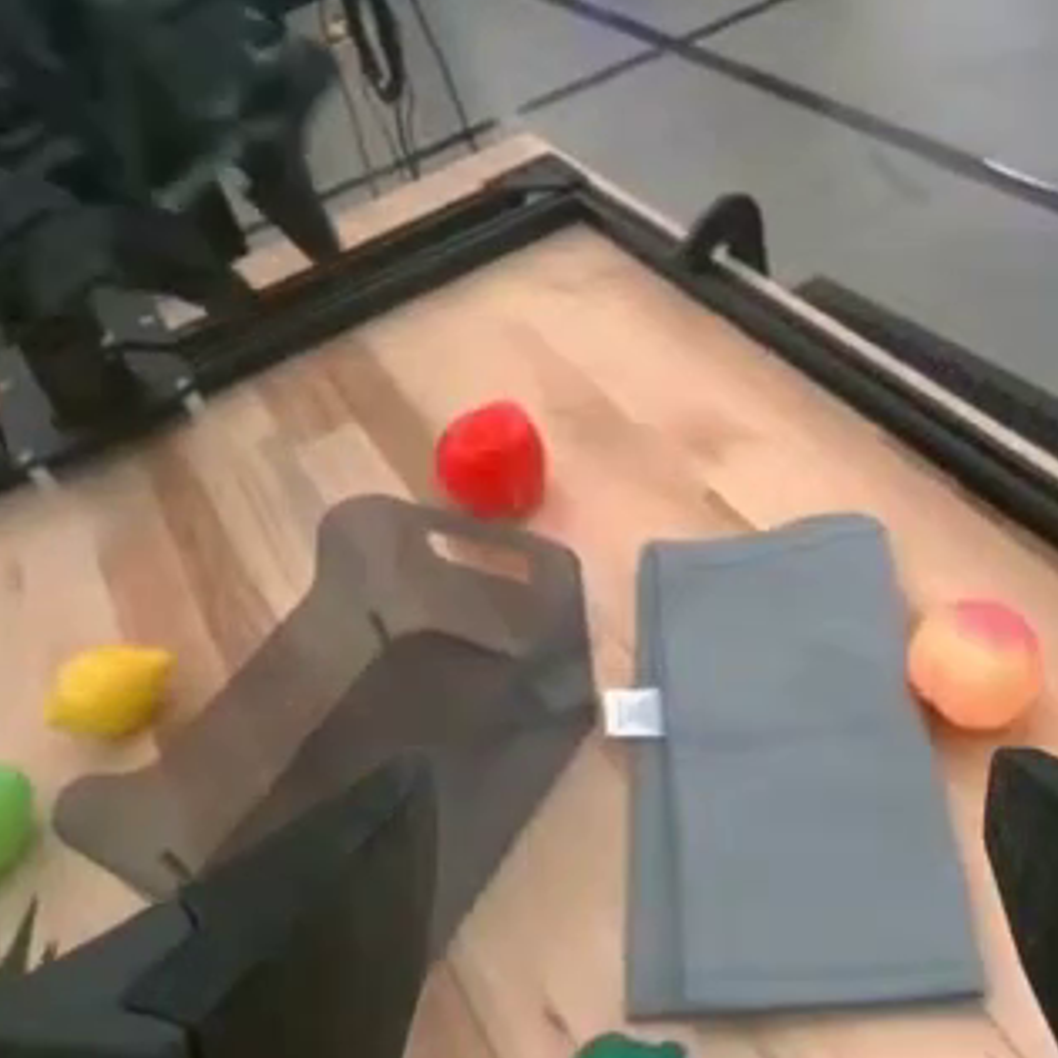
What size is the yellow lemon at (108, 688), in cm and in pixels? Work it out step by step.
Actual size ≈ 4.7 cm
Edge pixels: (58, 676), (159, 701)
Size in the image = √((159 - 58)² + (701 - 676)²) = 104 px
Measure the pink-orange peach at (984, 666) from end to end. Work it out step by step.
Actual size ≈ 5.0 cm
Edge pixels: (908, 666), (1039, 666)
Size in the image = 1039 - 908 = 131 px
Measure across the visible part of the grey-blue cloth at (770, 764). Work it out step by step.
Actual size ≈ 11.9 cm
Edge pixels: (636, 772), (931, 755)
Size in the image = √((931 - 636)² + (772 - 755)²) = 295 px
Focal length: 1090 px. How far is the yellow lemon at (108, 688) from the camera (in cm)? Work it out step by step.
Depth = focal length · actual size / size in the image = 1090 · 4.7 / 104 = 49.3 cm
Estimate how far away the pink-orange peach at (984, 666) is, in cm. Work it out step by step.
Depth = focal length · actual size / size in the image = 1090 · 5.0 / 131 = 41.6 cm
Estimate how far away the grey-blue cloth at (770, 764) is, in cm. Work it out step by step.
Depth = focal length · actual size / size in the image = 1090 · 11.9 / 295 = 44.0 cm
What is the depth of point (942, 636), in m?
0.433
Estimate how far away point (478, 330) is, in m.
0.731
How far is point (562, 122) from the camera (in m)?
3.080
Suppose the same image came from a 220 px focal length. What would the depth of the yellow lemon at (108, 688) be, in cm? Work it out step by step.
Depth = focal length · actual size / size in the image = 220 · 4.7 / 104 = 9.9 cm
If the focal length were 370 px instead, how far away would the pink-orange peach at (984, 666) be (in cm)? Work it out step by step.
Depth = focal length · actual size / size in the image = 370 · 5.0 / 131 = 14.1 cm
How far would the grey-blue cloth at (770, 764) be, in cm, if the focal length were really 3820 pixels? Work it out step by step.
Depth = focal length · actual size / size in the image = 3820 · 11.9 / 295 = 154.1 cm
